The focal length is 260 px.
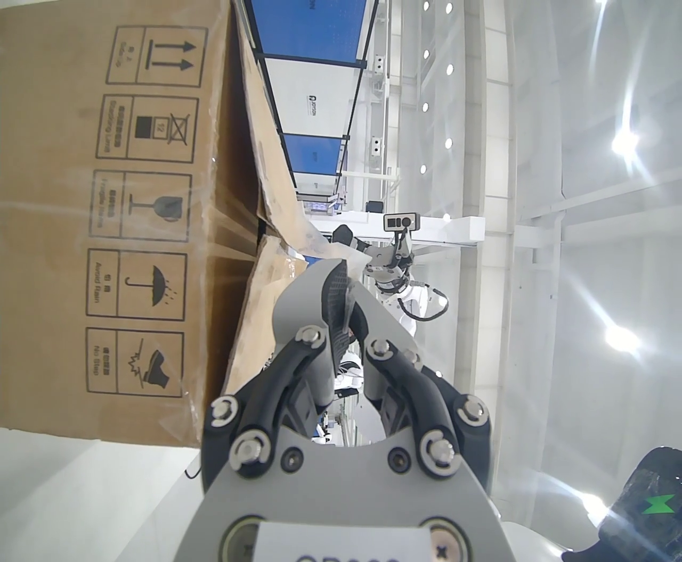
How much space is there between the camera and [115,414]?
0.399 feet

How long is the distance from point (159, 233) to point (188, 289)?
31mm

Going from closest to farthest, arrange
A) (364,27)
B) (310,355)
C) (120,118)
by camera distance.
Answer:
(310,355) < (120,118) < (364,27)

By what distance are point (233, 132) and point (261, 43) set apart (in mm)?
3197

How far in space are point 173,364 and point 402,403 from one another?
113 millimetres

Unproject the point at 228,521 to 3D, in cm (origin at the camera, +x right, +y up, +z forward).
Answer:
(-2.5, -5.1, 5.0)

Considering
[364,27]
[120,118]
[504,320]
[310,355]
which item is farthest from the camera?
[504,320]

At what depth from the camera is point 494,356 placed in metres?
5.535

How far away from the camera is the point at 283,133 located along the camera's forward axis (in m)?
3.922

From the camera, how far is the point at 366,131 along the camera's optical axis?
6623 millimetres

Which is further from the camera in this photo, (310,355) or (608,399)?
(608,399)

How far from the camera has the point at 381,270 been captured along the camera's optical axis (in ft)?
1.425

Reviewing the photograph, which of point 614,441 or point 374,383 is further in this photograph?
point 614,441

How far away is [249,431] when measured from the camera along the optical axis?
0.064 metres

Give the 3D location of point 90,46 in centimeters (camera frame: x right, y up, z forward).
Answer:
(-13.2, 12.0, 11.2)

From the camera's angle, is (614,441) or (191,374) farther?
(614,441)

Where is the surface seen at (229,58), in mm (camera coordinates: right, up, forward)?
(-63, 118, 127)

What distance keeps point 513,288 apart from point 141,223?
21.189ft

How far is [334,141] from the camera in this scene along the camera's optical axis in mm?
4092

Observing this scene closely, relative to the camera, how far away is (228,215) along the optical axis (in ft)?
0.481

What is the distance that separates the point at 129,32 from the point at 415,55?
30.135 feet

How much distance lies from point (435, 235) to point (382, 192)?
2.168 metres

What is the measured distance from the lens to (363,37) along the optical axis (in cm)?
223.0
